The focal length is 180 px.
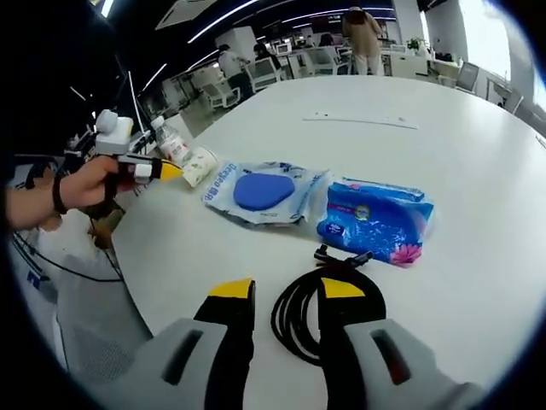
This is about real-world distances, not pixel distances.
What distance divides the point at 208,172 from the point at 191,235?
0.17 metres

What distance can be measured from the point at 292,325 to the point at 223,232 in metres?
0.17

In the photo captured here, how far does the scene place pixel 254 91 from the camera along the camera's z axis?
2.56 m

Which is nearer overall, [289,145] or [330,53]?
[289,145]

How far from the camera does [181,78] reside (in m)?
3.86

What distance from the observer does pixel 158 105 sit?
3.94 metres

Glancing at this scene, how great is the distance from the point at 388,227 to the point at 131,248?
1.664 feet

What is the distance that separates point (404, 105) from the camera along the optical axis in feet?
1.25

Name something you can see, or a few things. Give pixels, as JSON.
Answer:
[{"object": "coiled black cable", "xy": [294, 318]}]

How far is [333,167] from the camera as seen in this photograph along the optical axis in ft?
0.93

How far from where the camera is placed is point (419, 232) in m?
0.15

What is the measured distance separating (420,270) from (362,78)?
86.2cm

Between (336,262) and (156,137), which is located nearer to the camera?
(336,262)

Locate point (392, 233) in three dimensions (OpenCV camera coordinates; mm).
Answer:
(125, 38, 173)

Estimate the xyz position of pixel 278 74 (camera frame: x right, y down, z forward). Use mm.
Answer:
(-48, -2027, 2401)

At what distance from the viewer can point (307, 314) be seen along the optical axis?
6.03 inches

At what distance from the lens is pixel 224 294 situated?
0.262 feet

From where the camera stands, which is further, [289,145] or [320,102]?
[320,102]
